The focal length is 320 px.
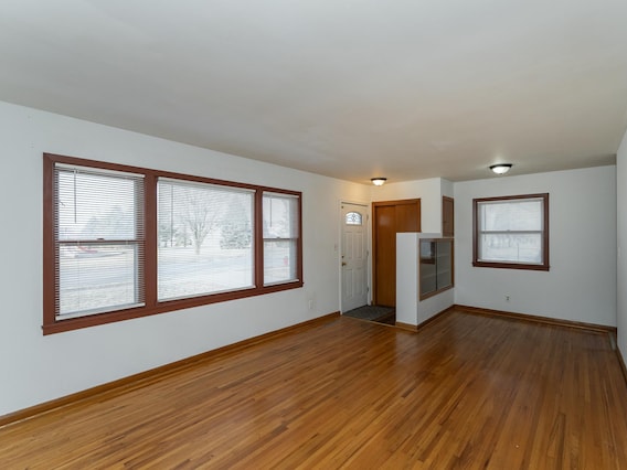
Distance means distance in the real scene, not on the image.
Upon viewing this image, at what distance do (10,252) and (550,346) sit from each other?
19.9 ft

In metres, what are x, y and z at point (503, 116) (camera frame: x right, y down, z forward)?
(1.73, -1.08, 2.89)

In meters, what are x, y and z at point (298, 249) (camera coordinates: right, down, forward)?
(-0.24, 0.24, 5.16)

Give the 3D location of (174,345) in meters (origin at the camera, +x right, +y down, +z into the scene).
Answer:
(-1.56, 1.25, 3.64)

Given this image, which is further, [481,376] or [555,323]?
[555,323]

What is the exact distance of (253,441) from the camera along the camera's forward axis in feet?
7.77

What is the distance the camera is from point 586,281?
5.07 m

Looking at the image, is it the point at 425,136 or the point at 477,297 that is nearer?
the point at 425,136

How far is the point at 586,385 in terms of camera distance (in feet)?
10.5

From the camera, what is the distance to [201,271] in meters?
3.97

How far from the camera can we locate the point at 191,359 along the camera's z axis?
377 centimetres

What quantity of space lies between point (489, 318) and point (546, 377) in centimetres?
250

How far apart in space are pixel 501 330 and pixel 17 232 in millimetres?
6115

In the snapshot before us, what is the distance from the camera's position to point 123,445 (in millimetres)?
2343

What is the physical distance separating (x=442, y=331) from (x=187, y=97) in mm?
4678

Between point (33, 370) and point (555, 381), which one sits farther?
point (555, 381)

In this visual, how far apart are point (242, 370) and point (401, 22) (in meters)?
3.49

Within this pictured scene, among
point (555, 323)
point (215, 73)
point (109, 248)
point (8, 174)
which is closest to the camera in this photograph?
point (215, 73)

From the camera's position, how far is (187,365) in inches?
146

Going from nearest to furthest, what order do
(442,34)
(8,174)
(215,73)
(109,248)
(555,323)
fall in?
1. (442,34)
2. (215,73)
3. (8,174)
4. (109,248)
5. (555,323)

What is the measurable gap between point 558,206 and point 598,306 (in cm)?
167

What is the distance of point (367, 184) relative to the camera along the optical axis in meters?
6.63

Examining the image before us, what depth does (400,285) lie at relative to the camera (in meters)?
5.27
